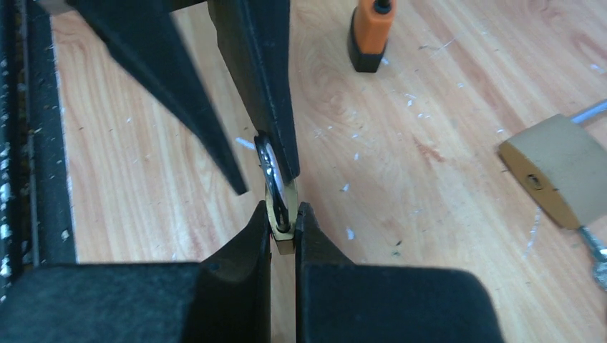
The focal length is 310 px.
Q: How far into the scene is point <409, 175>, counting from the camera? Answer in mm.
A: 180 millimeters
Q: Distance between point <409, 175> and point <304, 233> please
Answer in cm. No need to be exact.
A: 10 centimeters
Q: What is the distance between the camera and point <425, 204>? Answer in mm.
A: 173 millimeters
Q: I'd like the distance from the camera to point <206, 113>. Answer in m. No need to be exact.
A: 0.09 meters
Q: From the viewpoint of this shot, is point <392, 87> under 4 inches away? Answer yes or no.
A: No
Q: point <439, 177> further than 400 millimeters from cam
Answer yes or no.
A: No
